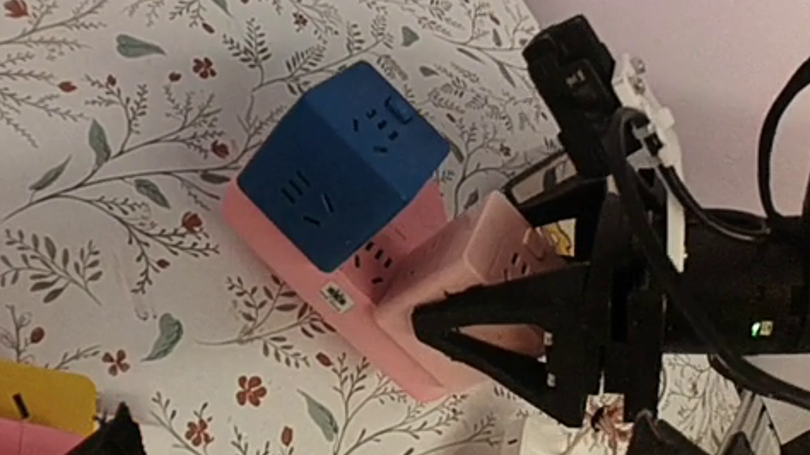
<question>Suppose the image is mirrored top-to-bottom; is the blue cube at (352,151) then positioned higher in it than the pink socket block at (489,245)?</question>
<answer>No.</answer>
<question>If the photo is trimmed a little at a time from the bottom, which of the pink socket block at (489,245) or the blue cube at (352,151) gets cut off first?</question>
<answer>The pink socket block.</answer>
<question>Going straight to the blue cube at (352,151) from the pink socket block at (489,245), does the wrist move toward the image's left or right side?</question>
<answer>Left.</answer>
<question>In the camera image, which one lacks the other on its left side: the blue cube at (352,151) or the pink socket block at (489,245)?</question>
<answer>The blue cube.</answer>
